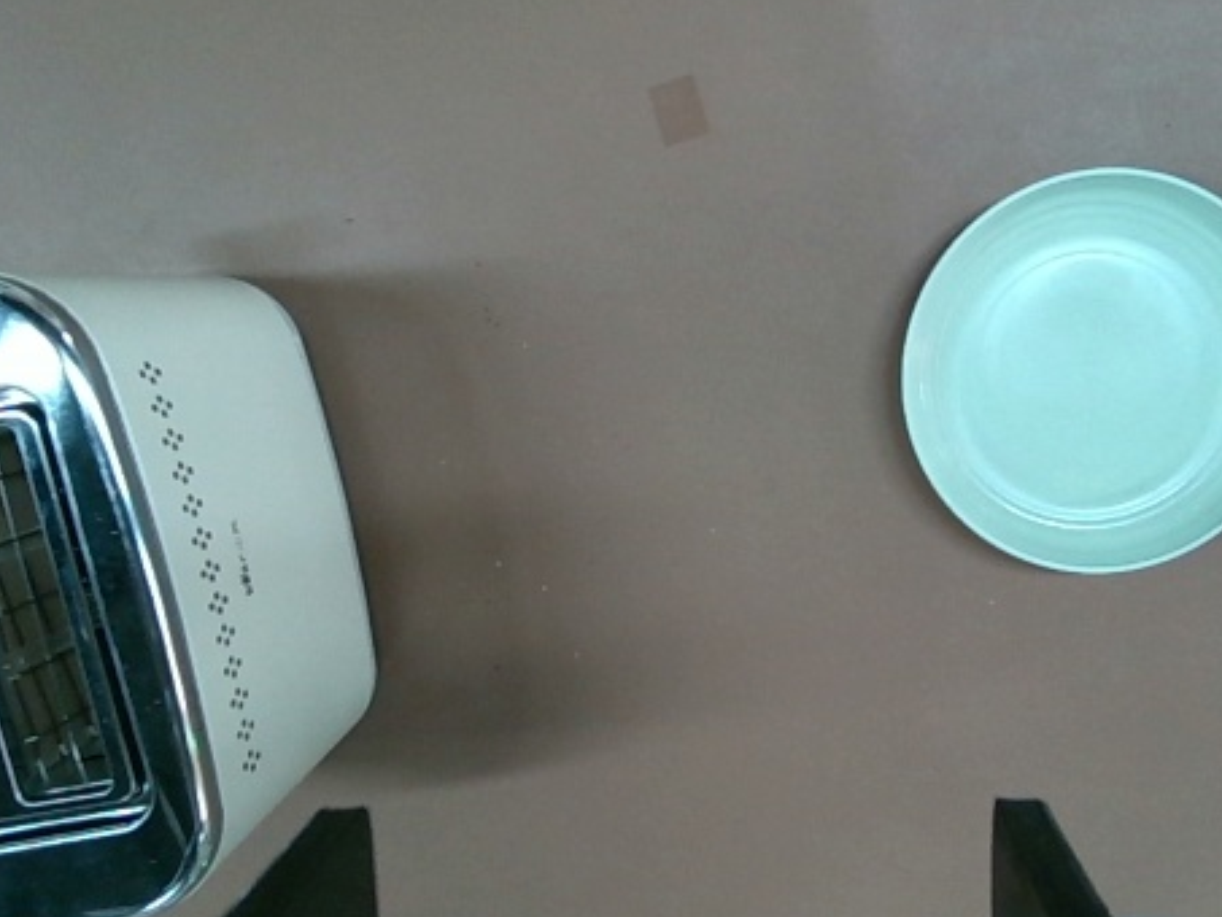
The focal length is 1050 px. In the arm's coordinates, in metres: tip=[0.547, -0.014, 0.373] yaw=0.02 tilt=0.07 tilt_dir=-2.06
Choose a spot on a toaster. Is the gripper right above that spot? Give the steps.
Toaster: pixel (128, 621)
Spot straight below the gripper: (761, 443)
Error right in the image: about -0.224 m
Error up in the image: about -0.034 m
Image right, in the arm's axes = (cos(yaw), sin(yaw)) = (cos(0.02), sin(0.02)) = (1.000, 0.020)
Image up, in the arm's axes = (-sin(yaw), cos(yaw)) = (-0.020, 1.000)
Move = error right * image right + error up * image up = -0.224 * (1.000, 0.020) + (-0.034) * (-0.020, 1.000) = (-0.223, -0.038) m
Goal = tip + move = (0.547, -0.014) + (-0.223, -0.038) = (0.324, -0.052) m
Distance to move = sqrt((-0.223)^2 + (-0.038)^2) = 0.226 m
Lined up (within 0.02 m)? 0.226 >= 0.02, so no
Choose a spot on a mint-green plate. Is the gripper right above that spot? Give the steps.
Mint-green plate: pixel (1104, 351)
Spot straight below the gripper: (761, 443)
Error right in the image: about 0.174 m
Error up in the image: about 0.045 m
Image right, in the arm's axes = (cos(yaw), sin(yaw)) = (cos(0.02), sin(0.02)) = (1.000, 0.020)
Image up, in the arm's axes = (-sin(yaw), cos(yaw)) = (-0.020, 1.000)
Move = error right * image right + error up * image up = 0.174 * (1.000, 0.020) + 0.045 * (-0.020, 1.000) = (0.173, 0.048) m
Goal = tip + move = (0.547, -0.014) + (0.173, 0.048) = (0.720, 0.034) m
Distance to move = sqrt(0.173^2 + 0.048^2) = 0.180 m
Lined up (within 0.02 m)? 0.180 >= 0.02, so no
